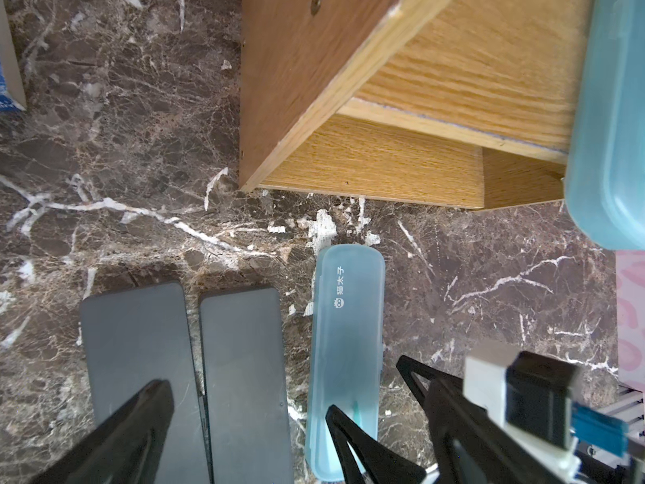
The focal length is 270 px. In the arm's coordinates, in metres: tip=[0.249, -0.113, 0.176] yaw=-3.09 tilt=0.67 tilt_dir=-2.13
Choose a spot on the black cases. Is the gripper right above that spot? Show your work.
Black cases: at (137, 335)
Spot straight below the gripper: (228, 317)
Gap right in the image ≈ -0.064 m
Gap up in the image ≈ -0.007 m
Image right, in the arm's axes = (cos(yaw), sin(yaw)) = (cos(-3.09), sin(-3.09)) = (-0.999, -0.052)
Image up, in the arm's axes = (-sin(yaw), cos(yaw)) = (0.052, -0.999)
Move = gap right · image right + gap up · image up = -0.064 · (-0.999, -0.052) + (-0.007) · (0.052, -0.999) = (0.064, 0.010) m
Goal = tip + move = (0.249, -0.113) + (0.064, 0.010) = (0.313, -0.103) m
Distance to move = √(0.064² + 0.010²) = 0.065 m
Lined up (within 0.02 m)? 0.065 ≥ 0.02, so no
